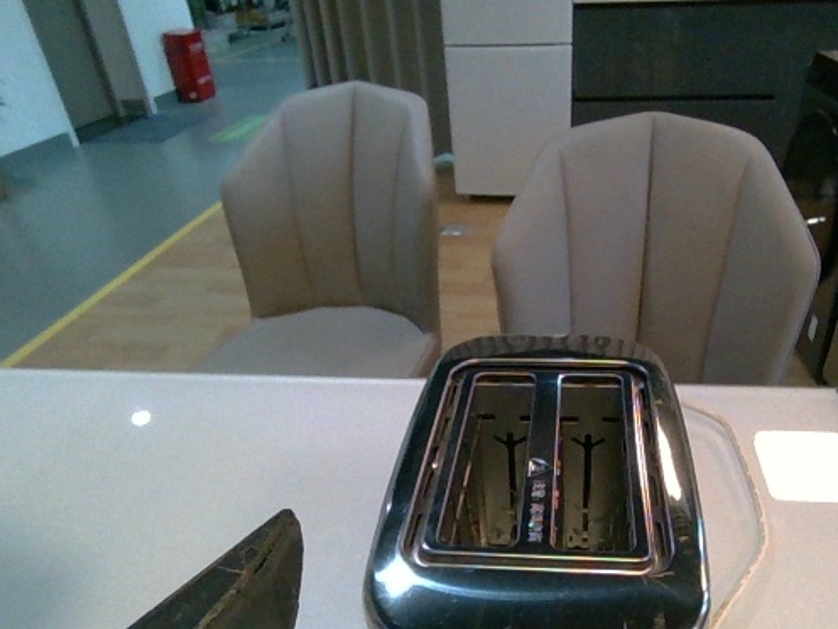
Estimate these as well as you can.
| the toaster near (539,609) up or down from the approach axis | down |
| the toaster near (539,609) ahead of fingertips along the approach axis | 4.5 in |
